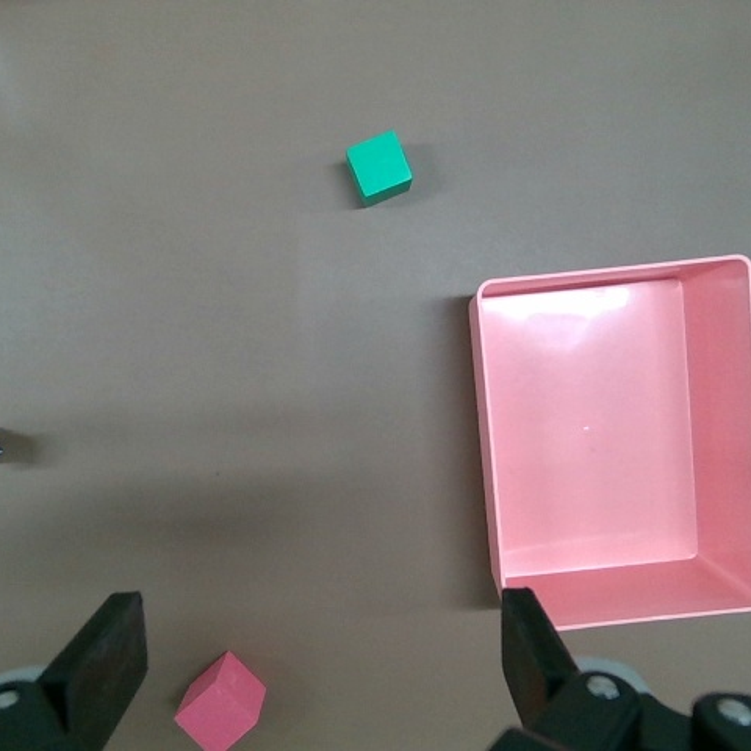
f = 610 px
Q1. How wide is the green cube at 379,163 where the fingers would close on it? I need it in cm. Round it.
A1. 5 centimeters

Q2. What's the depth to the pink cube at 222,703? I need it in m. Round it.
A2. 0.59 meters

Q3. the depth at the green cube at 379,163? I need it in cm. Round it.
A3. 56 centimeters

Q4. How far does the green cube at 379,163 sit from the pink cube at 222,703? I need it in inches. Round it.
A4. 21 inches

